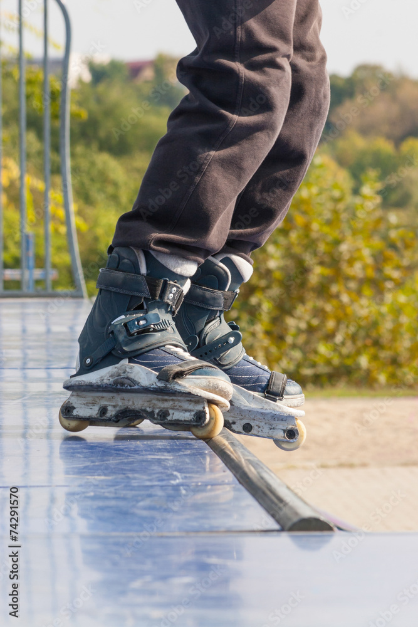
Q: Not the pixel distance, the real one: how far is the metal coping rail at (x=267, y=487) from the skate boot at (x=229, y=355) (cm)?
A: approx. 51 cm
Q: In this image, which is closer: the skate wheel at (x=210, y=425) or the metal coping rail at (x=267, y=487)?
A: the metal coping rail
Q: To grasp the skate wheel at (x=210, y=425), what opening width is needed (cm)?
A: approx. 3 cm
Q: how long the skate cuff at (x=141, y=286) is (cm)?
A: approx. 15 cm
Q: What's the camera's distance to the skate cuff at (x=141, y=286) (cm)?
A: approx. 183 cm
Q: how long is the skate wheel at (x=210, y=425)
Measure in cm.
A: approx. 6 cm
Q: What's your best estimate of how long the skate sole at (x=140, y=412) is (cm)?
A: approx. 27 cm
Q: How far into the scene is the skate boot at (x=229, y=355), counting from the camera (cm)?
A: approx. 197 cm
